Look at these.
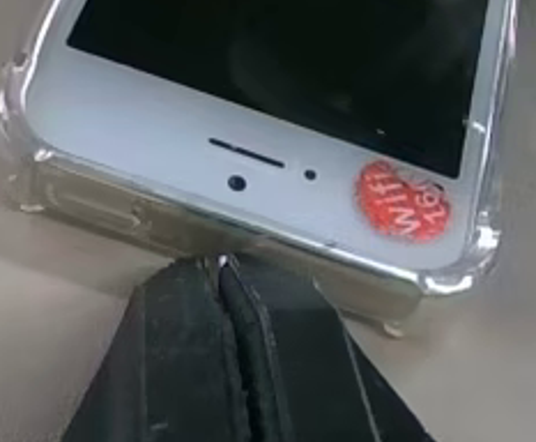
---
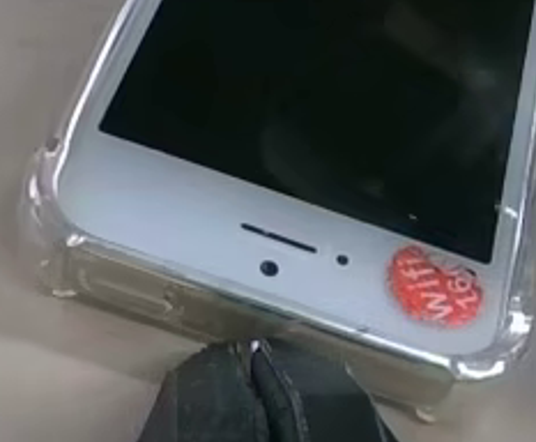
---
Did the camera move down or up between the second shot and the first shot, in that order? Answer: down
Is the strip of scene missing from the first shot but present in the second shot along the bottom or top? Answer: top
